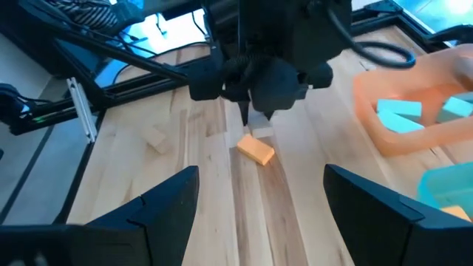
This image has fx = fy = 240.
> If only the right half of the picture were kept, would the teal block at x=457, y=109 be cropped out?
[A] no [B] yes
A
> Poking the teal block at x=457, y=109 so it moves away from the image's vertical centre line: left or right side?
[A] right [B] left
B
